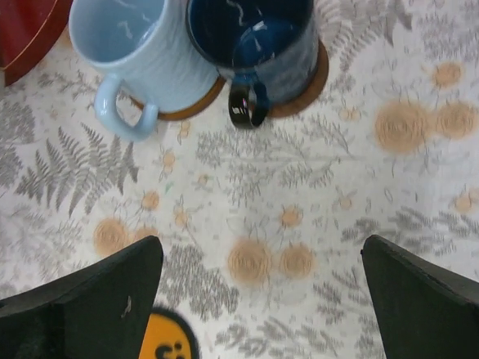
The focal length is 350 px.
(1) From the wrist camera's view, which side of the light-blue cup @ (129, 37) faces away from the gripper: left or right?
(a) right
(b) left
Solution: b
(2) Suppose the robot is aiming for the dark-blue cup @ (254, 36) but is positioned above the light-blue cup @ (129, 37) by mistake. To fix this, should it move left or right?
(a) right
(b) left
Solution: a
